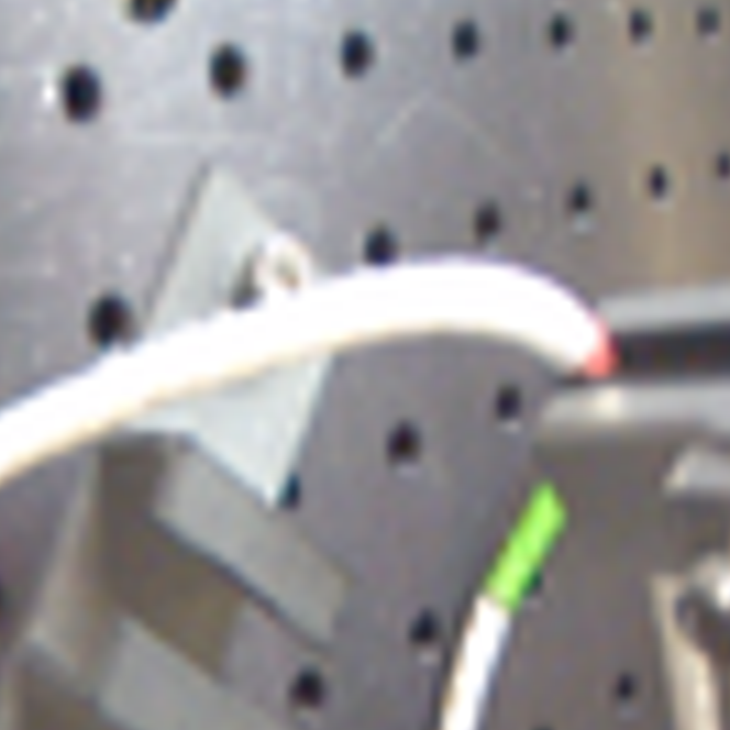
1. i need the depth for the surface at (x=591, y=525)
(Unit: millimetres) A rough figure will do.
That's 131 millimetres.
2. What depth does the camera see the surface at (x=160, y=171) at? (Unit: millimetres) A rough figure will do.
The surface at (x=160, y=171) sits about 163 millimetres away.
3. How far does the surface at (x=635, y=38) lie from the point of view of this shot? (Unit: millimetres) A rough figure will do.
Around 235 millimetres.
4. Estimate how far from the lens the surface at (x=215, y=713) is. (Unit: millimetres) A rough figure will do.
I'd estimate 137 millimetres.
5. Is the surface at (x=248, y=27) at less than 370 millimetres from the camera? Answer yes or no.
Yes
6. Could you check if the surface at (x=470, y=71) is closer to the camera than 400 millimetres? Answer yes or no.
Yes
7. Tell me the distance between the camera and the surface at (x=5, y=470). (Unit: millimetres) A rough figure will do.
About 129 millimetres from the camera.
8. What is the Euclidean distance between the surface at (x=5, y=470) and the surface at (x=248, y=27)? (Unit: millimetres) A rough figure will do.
Roughly 68 millimetres.
